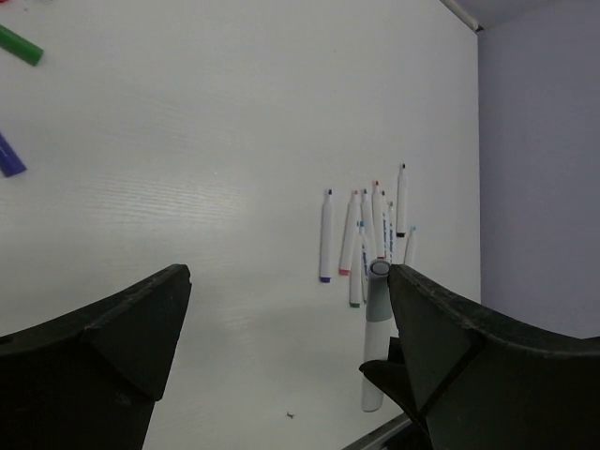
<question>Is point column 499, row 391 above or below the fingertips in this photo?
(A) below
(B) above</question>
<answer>A</answer>
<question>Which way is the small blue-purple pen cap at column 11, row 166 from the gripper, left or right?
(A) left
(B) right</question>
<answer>A</answer>
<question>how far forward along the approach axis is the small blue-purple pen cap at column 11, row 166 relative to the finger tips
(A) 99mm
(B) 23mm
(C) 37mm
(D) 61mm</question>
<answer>A</answer>
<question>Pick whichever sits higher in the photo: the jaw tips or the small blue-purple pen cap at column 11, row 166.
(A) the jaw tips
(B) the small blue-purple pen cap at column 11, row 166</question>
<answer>B</answer>
